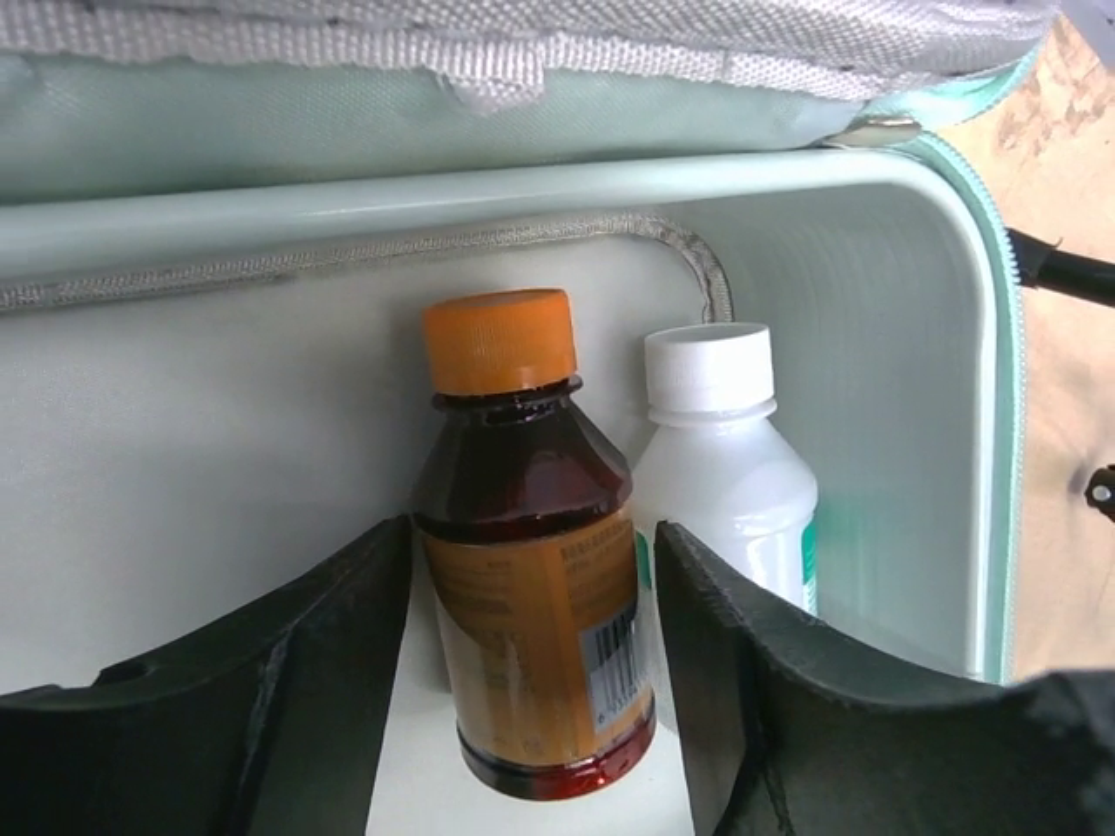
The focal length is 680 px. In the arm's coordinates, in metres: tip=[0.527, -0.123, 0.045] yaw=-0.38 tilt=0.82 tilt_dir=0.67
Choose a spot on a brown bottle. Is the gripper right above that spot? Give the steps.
Brown bottle: pixel (532, 626)
Where the gripper would land: (531, 535)
Gap right in the picture ≈ -0.011 m
Gap up in the picture ≈ -0.010 m
Picture right, in the arm's axes = (cos(yaw), sin(yaw)) = (cos(-0.38), sin(-0.38)) = (0.929, -0.371)
Picture up, in the arm's axes = (-sin(yaw), cos(yaw)) = (0.371, 0.929)
Move = gap right × picture right + gap up × picture up = -0.011 × (0.929, -0.371) + (-0.010) × (0.371, 0.929) = (-0.014, -0.005) m
New position = tip + move = (0.527, -0.123) + (-0.014, -0.005) = (0.513, -0.128) m
Distance to move = √((-0.014)² + (-0.005)²) = 0.015 m
Lined up (within 0.02 m)? 0.015 < 0.02, so yes
